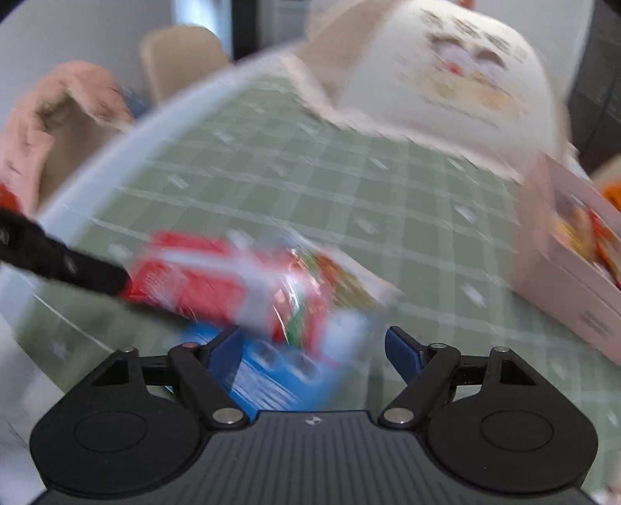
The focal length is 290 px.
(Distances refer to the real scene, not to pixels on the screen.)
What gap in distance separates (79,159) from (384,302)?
1065 millimetres

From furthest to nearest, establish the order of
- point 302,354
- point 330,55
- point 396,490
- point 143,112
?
1. point 143,112
2. point 330,55
3. point 302,354
4. point 396,490

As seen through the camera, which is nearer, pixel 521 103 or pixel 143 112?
pixel 521 103

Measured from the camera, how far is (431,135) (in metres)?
0.351

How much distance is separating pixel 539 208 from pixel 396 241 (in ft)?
0.489

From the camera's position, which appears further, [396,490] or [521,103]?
[521,103]

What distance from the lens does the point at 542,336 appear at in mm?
186

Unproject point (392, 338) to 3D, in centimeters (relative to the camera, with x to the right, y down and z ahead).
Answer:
(3.4, 3.3, 12.0)

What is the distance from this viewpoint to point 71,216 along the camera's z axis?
0.237m

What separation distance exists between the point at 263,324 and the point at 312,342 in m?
0.029

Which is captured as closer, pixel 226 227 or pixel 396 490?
pixel 396 490

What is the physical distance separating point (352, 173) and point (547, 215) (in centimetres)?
20.0

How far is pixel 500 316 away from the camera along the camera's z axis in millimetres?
198

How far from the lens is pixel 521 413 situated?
4.8 cm

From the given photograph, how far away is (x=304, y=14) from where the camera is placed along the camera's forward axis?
2772 millimetres

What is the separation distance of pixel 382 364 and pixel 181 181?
25.5 cm

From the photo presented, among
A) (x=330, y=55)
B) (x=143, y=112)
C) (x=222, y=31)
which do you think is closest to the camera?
(x=330, y=55)

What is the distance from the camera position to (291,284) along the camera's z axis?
166 millimetres

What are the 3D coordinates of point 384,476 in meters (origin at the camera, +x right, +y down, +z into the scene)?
(0.012, 0.037, 0.039)

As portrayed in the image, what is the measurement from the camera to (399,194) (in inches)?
10.94

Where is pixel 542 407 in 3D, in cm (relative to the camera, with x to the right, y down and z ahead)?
(5.6, 3.6, 4.7)

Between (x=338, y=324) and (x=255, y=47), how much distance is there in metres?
4.159

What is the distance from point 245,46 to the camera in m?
2.809
